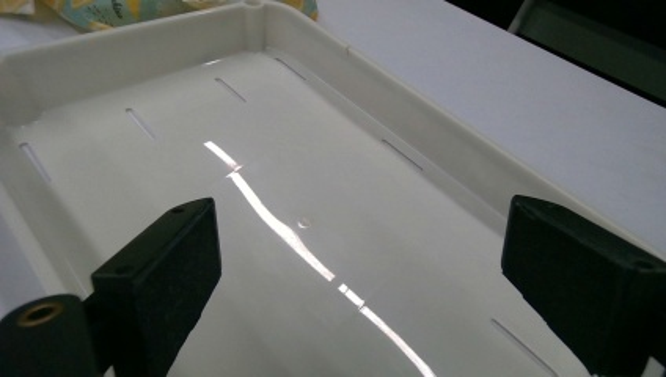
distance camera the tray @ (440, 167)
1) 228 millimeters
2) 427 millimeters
1

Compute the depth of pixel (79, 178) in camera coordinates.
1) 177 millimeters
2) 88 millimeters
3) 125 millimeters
1

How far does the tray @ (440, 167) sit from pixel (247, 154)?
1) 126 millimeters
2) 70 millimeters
1

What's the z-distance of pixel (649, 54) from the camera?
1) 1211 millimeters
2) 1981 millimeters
1

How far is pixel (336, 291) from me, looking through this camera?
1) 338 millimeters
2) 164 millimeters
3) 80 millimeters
2

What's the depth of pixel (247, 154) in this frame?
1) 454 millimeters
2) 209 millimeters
2

